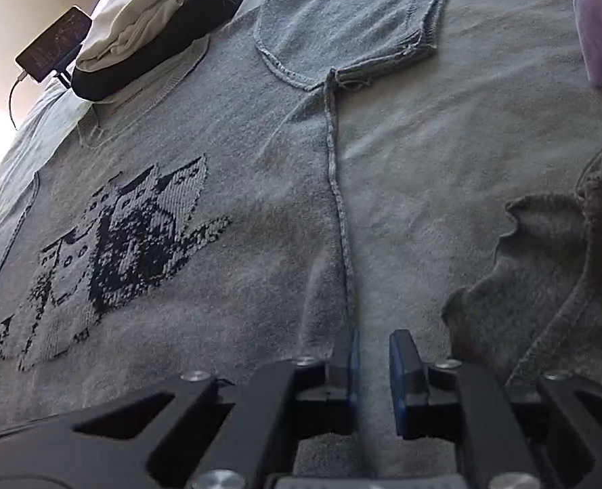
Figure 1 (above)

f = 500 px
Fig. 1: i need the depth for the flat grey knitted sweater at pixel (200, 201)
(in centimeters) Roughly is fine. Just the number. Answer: 32
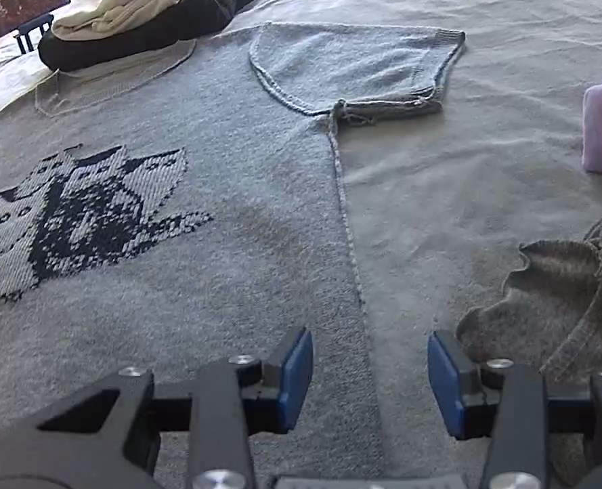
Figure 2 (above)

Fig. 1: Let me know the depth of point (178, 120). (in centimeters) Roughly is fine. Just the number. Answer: 42
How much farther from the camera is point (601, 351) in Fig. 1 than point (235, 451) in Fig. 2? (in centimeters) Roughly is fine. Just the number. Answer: 6
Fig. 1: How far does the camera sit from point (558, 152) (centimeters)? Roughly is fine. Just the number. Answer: 19
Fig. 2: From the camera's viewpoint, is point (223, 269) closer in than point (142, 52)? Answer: yep
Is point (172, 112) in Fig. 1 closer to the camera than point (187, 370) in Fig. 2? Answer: nope
